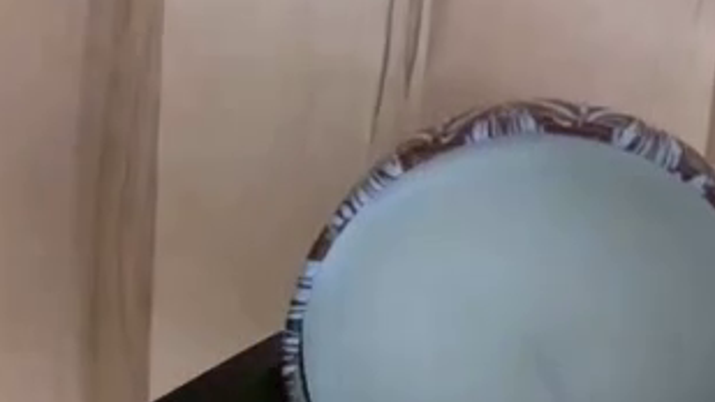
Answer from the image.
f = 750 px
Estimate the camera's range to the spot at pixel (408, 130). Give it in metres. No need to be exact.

About 0.12 metres

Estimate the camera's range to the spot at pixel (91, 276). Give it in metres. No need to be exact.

About 0.14 metres

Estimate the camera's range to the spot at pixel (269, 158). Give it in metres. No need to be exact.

About 0.13 metres

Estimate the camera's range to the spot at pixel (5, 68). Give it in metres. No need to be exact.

About 0.14 metres

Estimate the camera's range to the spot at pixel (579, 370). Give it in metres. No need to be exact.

About 0.09 metres

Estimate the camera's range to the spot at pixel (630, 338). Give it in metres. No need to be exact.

About 0.09 metres

